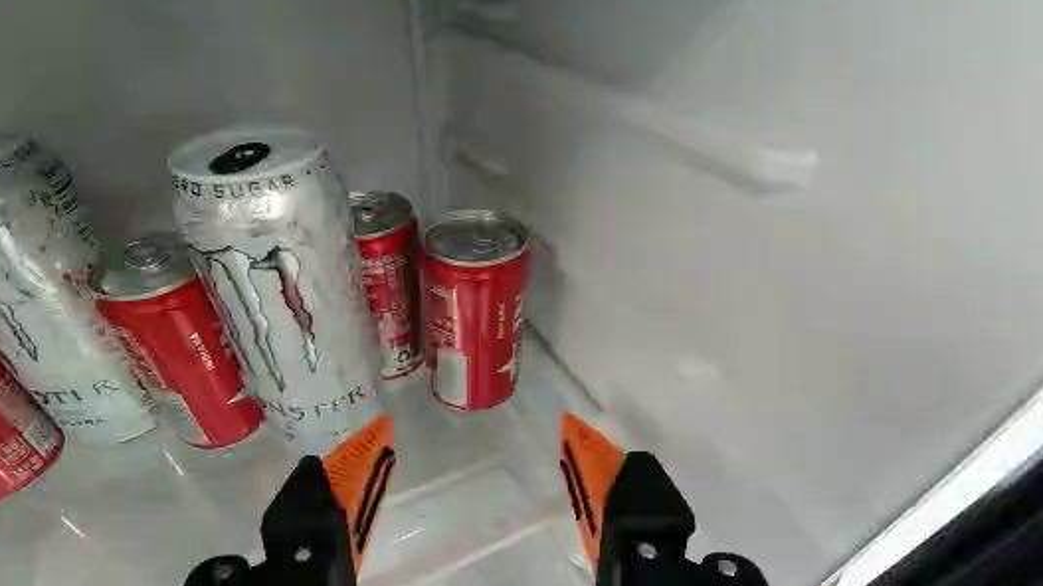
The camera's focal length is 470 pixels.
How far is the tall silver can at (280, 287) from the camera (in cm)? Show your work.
Real span ≈ 6.1 cm
Opposite edges: (218, 314), (356, 255)
Apparent span = sqrt((356 - 218)^2 + (314 - 255)^2) = 150 px
Depth = focal length * real span / apparent span = 470 * 6.1 / 150 = 19.1 cm
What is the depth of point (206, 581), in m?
0.114
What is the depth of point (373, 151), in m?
0.370
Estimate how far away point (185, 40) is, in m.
0.283
